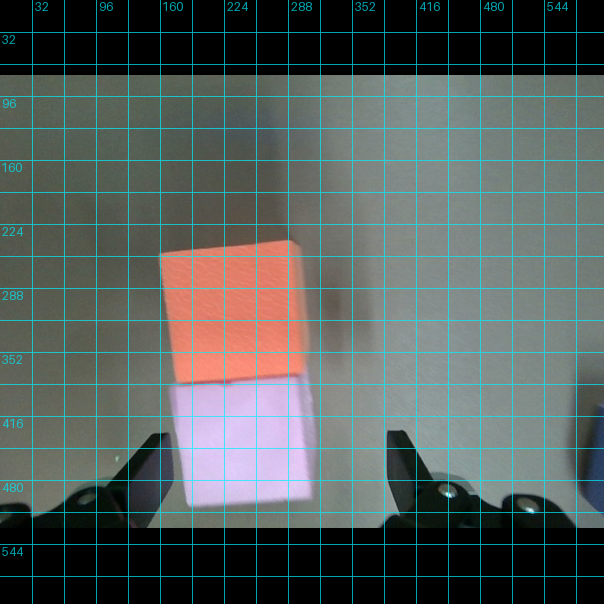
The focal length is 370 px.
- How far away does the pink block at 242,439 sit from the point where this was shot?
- About 16.9 centimeters from the camera.
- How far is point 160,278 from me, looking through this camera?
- The camera is 22.4 centimeters from point 160,278.
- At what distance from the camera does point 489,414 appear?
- Around 22.0 centimeters.
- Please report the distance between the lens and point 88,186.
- I'd say 22.2 centimeters.
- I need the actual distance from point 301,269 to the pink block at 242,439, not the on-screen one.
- My estimate is 9.4 centimeters.
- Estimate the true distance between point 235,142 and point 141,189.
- My estimate is 6.4 centimeters.
